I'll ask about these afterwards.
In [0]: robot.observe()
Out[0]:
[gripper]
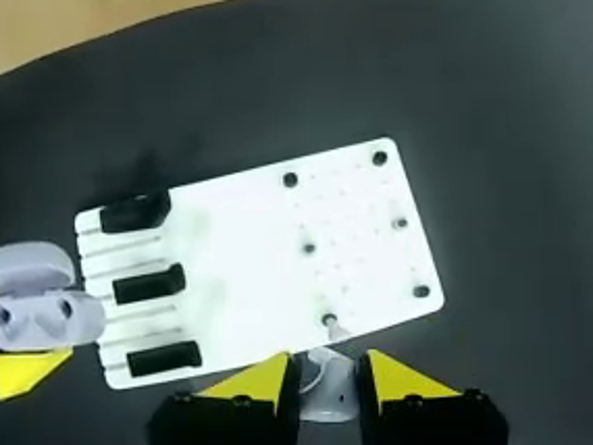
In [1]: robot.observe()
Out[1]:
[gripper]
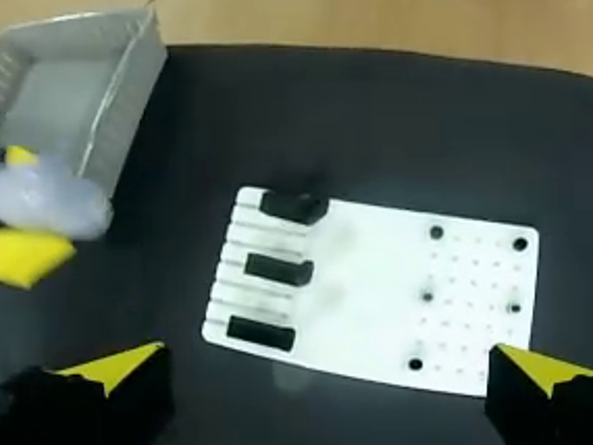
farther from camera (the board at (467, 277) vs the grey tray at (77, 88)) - the grey tray
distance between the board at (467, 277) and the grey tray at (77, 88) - 57cm
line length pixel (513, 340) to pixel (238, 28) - 153cm
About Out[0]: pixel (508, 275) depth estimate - 37cm
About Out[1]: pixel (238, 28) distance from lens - 155cm
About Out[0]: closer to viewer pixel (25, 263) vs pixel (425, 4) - pixel (25, 263)
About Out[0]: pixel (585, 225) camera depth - 38cm
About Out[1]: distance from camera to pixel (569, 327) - 34cm
